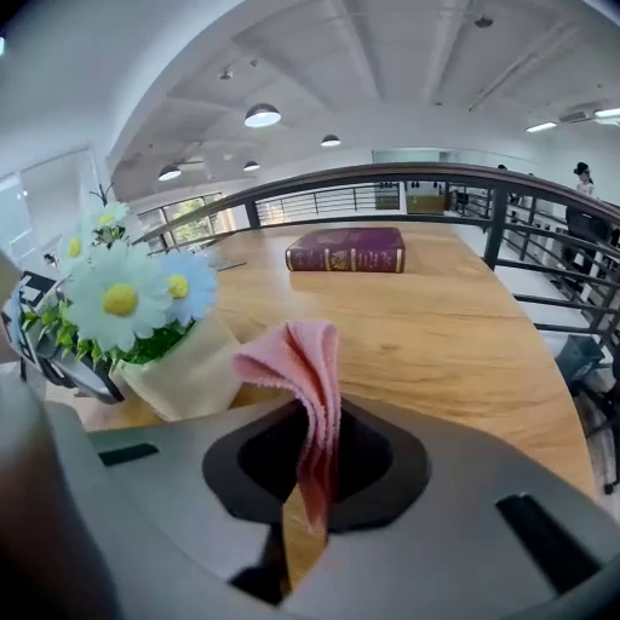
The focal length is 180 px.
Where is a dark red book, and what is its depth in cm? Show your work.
Pixel: (345, 251)
Endpoints: (286, 250), (405, 250)
Apparent span = 405 − 286 = 119 px
Real span ≈ 21.7 cm
Depth = focal length × real span ÷ apparent span = 180 × 21.7 ÷ 119 = 32.8 cm
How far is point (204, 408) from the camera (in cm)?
13.3
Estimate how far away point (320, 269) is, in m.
0.34
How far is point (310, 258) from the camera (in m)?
0.34
